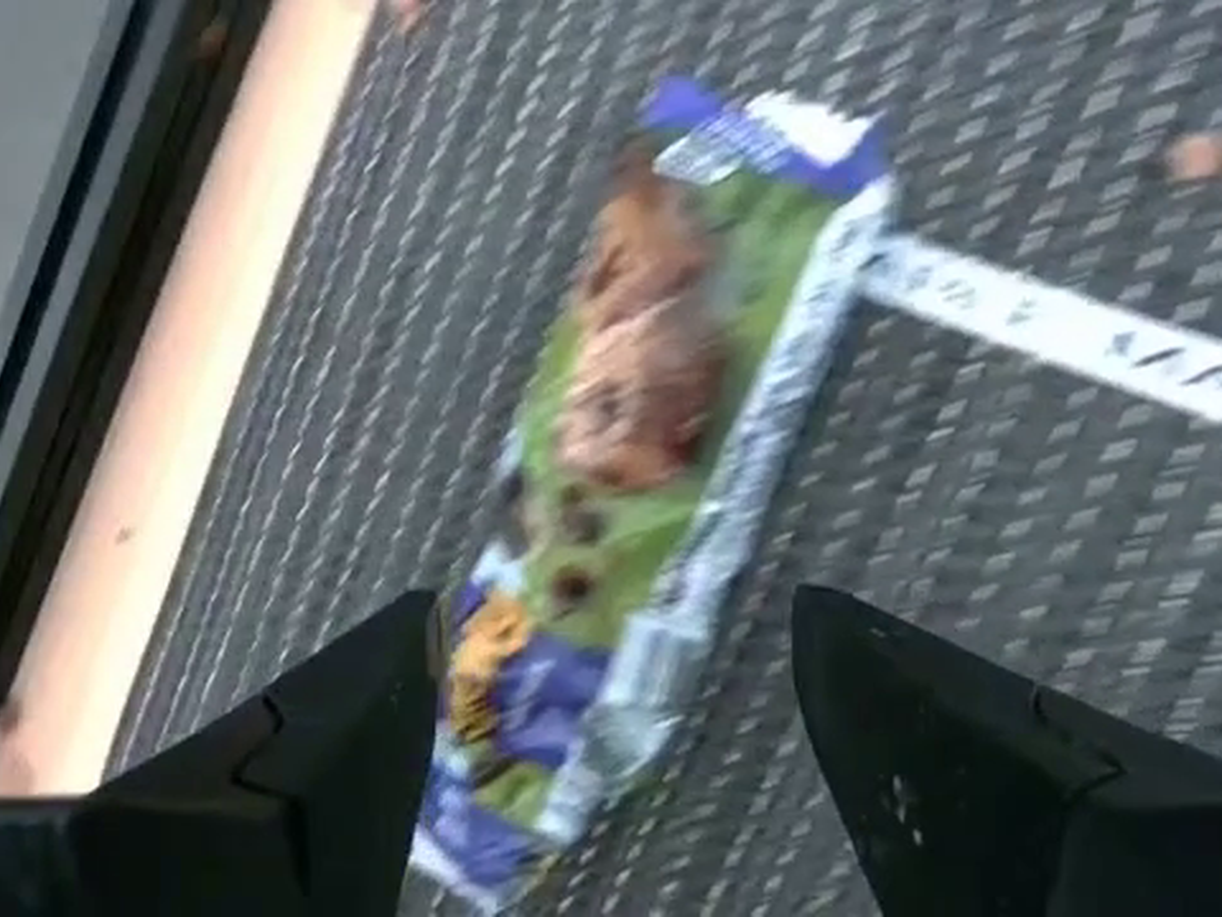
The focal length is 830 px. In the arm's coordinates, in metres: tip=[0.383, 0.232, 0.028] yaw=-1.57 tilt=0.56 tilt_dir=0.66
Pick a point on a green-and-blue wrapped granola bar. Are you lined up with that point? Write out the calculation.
Green-and-blue wrapped granola bar: pixel (655, 472)
Going straight down, the gripper lands at: (636, 603)
Error right in the image ≈ 0.004 m
Error up in the image ≈ 0.019 m
Image right, in the arm's axes = (cos(yaw), sin(yaw)) = (cos(-1.57), sin(-1.57)) = (0.001, -1.000)
Image up, in the arm's axes = (-sin(yaw), cos(yaw)) = (1.000, 0.001)
Move = error right × image right + error up × image up = 0.004 × (0.001, -1.000) + 0.019 × (1.000, 0.001) = (0.019, -0.004) m
Target = tip + move = (0.383, 0.232) + (0.019, -0.004) = (0.402, 0.228) m
Distance to move = √(0.019² + (-0.004)²) = 0.019 m
Lined up (within 0.02 m)? 0.019 < 0.02, so yes
